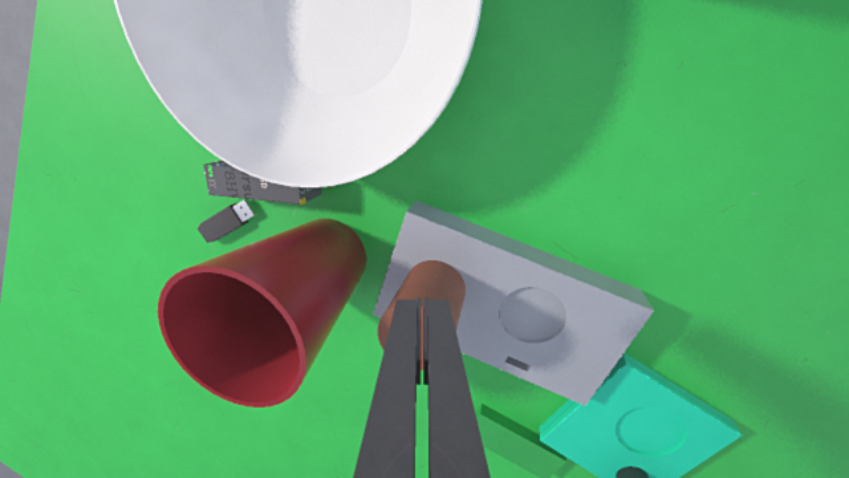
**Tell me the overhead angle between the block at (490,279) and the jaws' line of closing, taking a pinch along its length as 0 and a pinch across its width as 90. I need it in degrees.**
18

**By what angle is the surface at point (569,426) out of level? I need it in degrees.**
1

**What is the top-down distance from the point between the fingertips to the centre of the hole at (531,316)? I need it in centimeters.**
7

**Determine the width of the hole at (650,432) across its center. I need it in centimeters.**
4

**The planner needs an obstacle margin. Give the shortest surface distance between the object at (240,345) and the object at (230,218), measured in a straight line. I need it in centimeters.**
3

